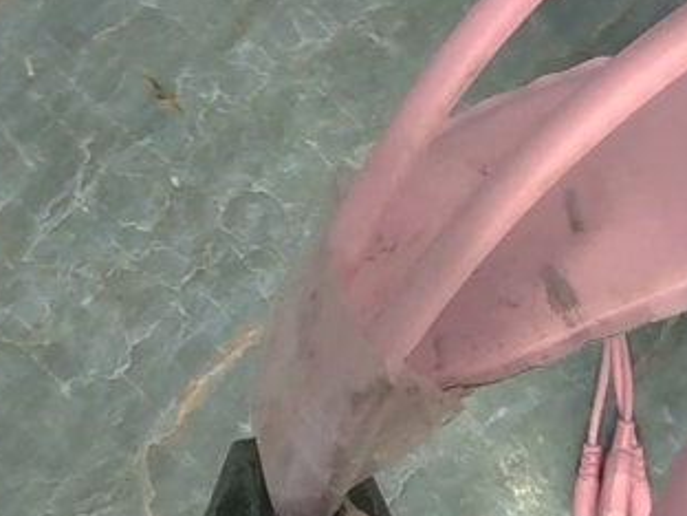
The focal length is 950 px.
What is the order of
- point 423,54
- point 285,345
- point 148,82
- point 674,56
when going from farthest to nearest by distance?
point 148,82
point 423,54
point 285,345
point 674,56

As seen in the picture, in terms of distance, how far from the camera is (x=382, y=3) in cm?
34.0

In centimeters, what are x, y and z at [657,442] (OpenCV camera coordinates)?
(11.3, 6.7, 34.3)

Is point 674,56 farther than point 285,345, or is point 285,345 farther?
point 285,345

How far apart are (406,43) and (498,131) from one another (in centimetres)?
24.0

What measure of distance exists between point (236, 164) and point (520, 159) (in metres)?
0.273

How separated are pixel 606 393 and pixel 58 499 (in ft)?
0.756

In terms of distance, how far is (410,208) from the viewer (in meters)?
0.107

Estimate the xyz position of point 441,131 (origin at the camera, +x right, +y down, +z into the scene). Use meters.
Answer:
(0.011, -0.014, 0.111)

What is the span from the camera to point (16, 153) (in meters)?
0.377

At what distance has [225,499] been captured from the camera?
115 millimetres

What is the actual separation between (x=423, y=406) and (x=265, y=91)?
0.264m

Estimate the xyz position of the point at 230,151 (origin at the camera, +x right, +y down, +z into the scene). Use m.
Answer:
(-0.043, -0.039, 0.359)

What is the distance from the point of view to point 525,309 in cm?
10.4

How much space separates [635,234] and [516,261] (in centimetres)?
1.3

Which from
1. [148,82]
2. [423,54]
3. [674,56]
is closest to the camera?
[674,56]

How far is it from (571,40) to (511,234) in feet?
0.784

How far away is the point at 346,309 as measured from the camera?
0.103 metres

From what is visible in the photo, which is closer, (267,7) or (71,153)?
(267,7)

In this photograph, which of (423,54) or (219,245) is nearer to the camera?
(423,54)

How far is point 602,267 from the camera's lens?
10.5cm

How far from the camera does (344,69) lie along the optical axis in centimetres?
34.6

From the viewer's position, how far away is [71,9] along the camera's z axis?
36.3cm
